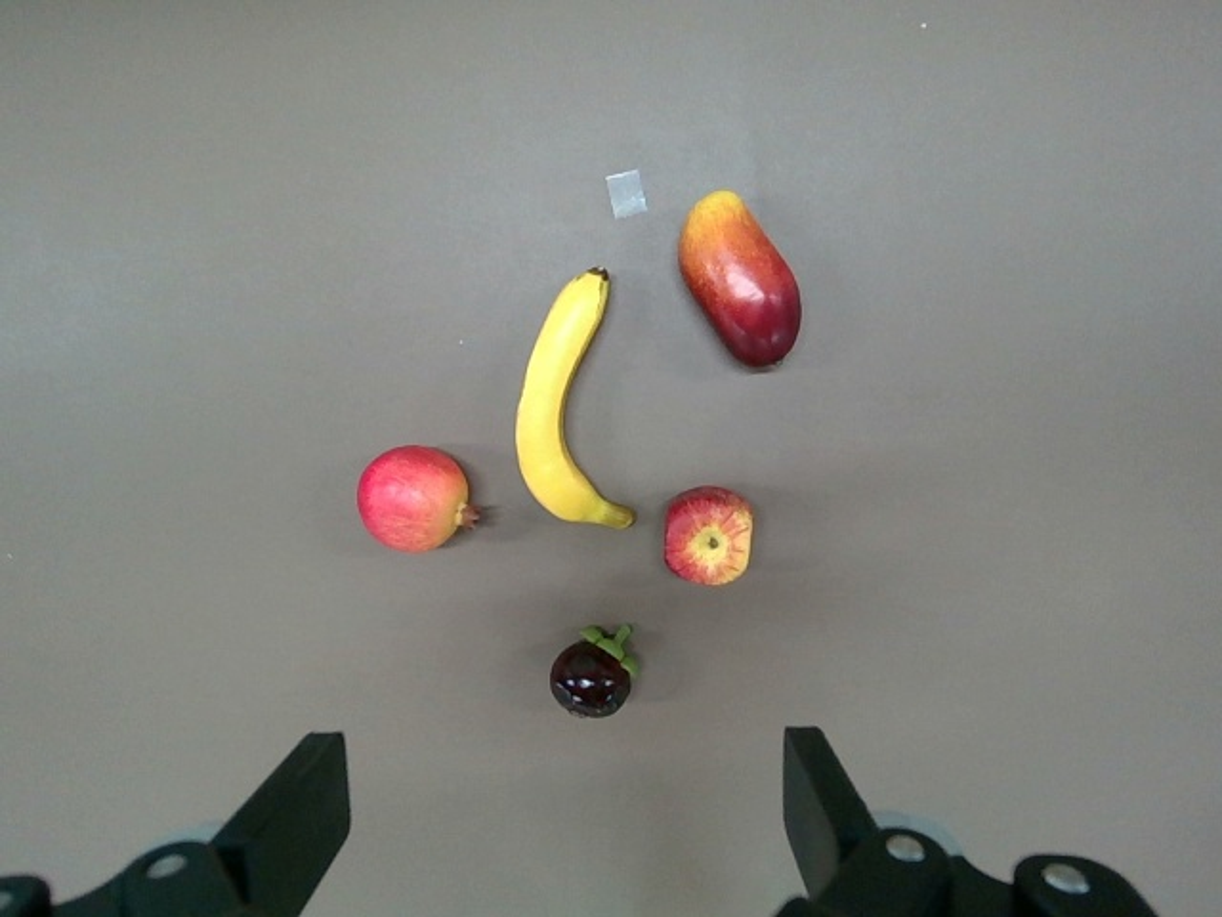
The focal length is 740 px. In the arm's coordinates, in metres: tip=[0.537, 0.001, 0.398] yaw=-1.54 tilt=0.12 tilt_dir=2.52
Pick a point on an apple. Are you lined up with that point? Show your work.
Apple: pixel (707, 553)
Where the gripper would land: (643, 448)
Error right in the picture ~ 0.045 m
Error up in the picture ~ -0.062 m
Picture right, in the arm's axes = (cos(yaw), sin(yaw)) = (cos(-1.54), sin(-1.54)) = (0.031, -1.000)
Picture up, in the arm's axes = (-sin(yaw), cos(yaw)) = (1.000, 0.031)
Move = error right * picture right + error up * picture up = 0.045 * (0.031, -1.000) + (-0.062) * (1.000, 0.031) = (-0.061, -0.047) m
Goal = tip + move = (0.537, 0.001) + (-0.061, -0.047) = (0.476, -0.046) m
Length of the move = sqrt((-0.061)**2 + (-0.047)**2) = 0.077 m
Lined up (within 0.02 m)? 0.077 >= 0.02, so no
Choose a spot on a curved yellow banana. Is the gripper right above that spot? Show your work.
Curved yellow banana: pixel (554, 476)
Where the gripper would land: (643, 448)
Error right in the picture ~ -0.062 m
Error up in the picture ~ -0.014 m
Picture right, in the arm's axes = (cos(yaw), sin(yaw)) = (cos(-1.54), sin(-1.54)) = (0.031, -1.000)
Picture up, in the arm's axes = (-sin(yaw), cos(yaw)) = (1.000, 0.031)
Move = error right * picture right + error up * picture up = -0.062 * (0.031, -1.000) + (-0.014) * (1.000, 0.031) = (-0.016, 0.062) m
Goal = tip + move = (0.537, 0.001) + (-0.016, 0.062) = (0.521, 0.063) m
Length of the move = sqrt((-0.016)**2 + 0.062**2) = 0.064 m
Lined up (within 0.02 m)? 0.064 >= 0.02, so no
